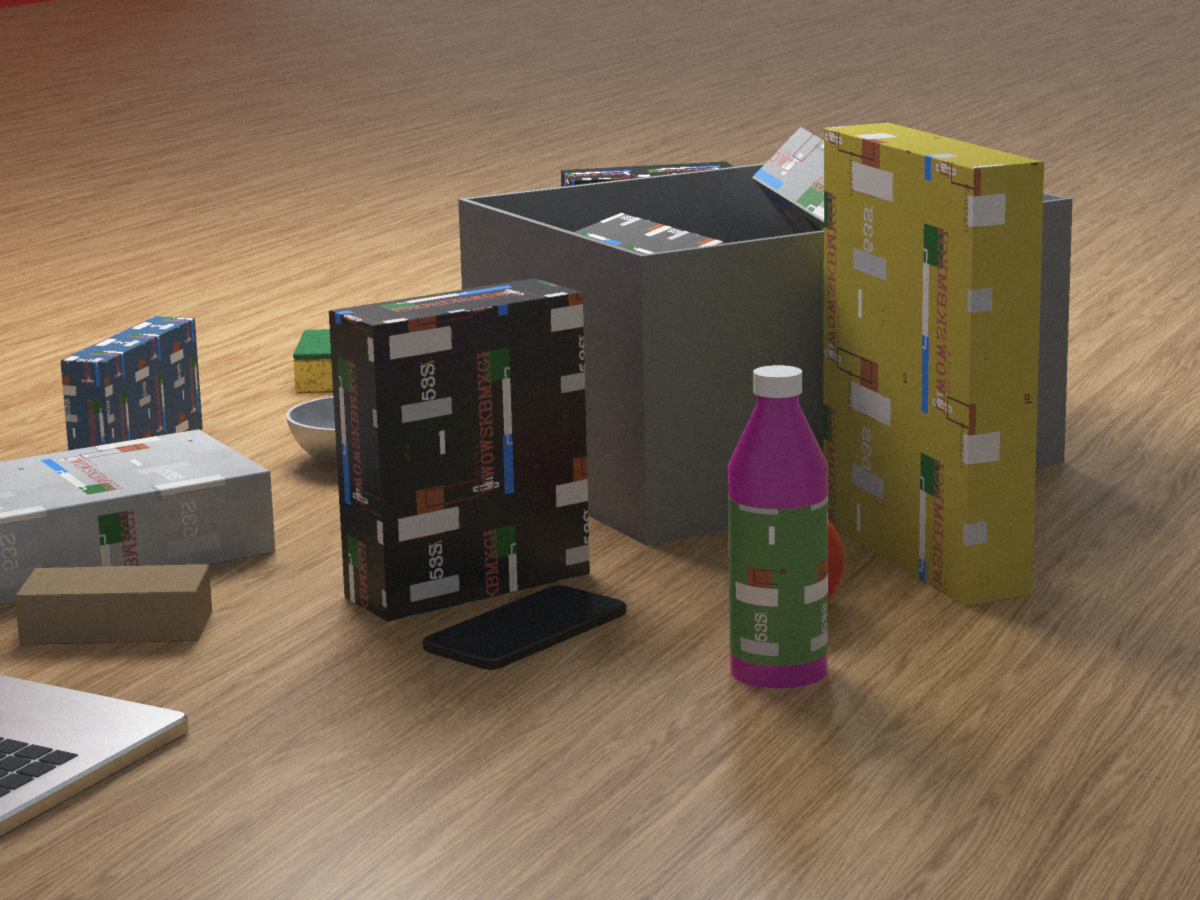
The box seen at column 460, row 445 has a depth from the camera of 1.63 metres.
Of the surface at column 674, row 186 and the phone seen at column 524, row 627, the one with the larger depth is the surface at column 674, row 186.
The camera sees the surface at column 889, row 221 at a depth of 1.66 metres.
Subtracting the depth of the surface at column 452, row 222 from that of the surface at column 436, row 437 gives -1.47 metres.
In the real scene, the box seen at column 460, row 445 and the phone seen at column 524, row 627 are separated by 0.14 metres, point to point.
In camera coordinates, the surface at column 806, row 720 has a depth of 1.44 metres.
